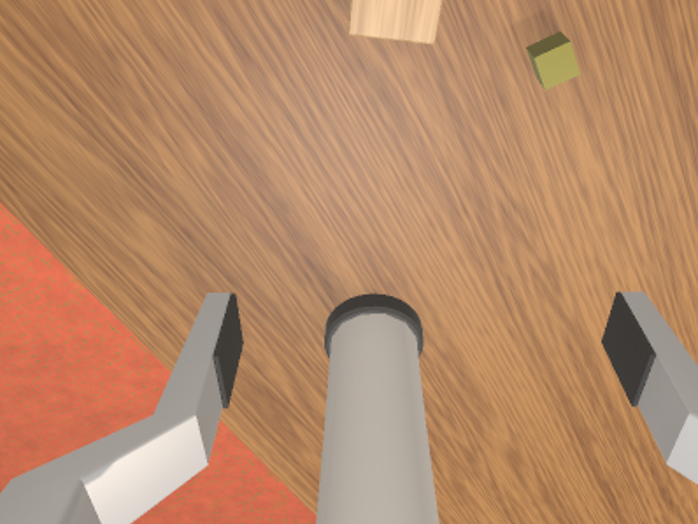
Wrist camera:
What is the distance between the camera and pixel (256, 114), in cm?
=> about 43.2 centimetres
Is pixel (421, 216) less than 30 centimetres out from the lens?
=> no
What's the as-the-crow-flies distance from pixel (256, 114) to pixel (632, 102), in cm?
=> about 27.1 centimetres
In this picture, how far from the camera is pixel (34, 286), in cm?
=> about 172.2 centimetres
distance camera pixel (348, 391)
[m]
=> about 0.447 metres
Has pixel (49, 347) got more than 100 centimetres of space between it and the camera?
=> yes
